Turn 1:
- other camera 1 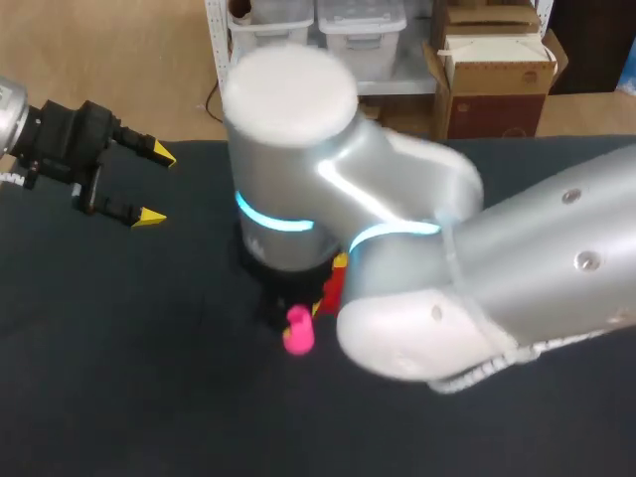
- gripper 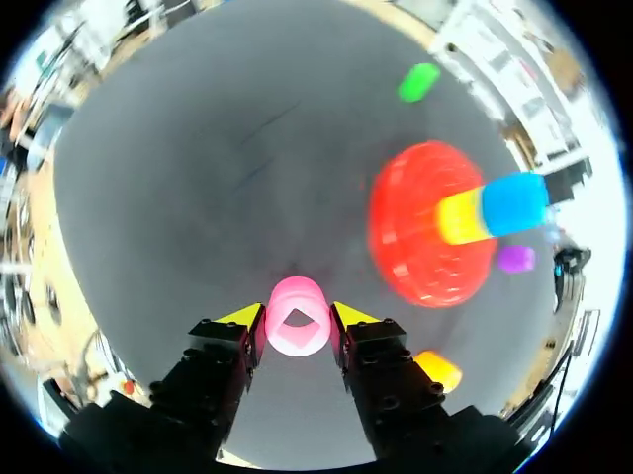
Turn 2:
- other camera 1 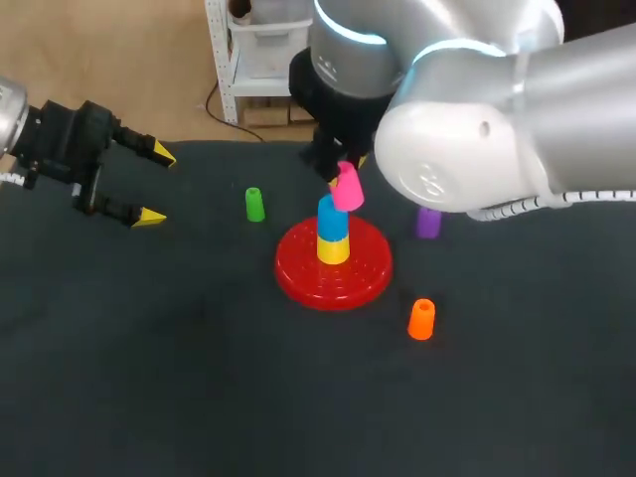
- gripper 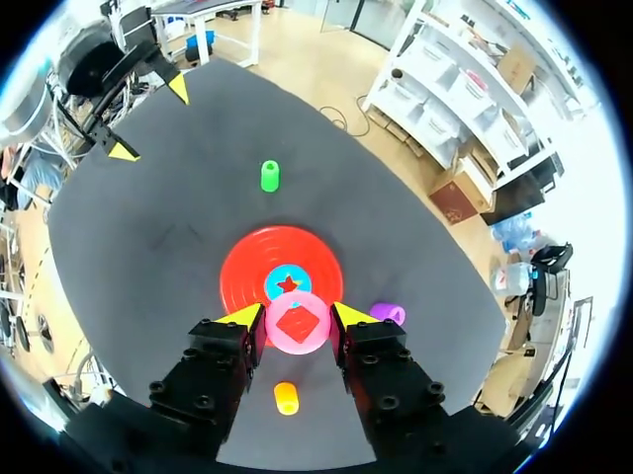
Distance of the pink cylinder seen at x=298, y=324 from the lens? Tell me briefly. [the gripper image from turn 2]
10.0 cm, roughly.
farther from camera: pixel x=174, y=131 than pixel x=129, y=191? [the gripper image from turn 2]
Yes.
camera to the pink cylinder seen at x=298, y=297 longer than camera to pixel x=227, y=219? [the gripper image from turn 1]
No.
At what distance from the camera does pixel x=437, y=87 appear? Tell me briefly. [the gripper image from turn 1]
Somewhere near 20.9 cm.
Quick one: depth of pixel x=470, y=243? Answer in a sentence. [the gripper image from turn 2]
It's 127.4 cm away.
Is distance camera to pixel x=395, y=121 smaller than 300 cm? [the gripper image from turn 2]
Yes.
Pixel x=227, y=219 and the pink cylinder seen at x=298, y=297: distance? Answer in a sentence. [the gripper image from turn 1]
That's roughly 9.5 cm.
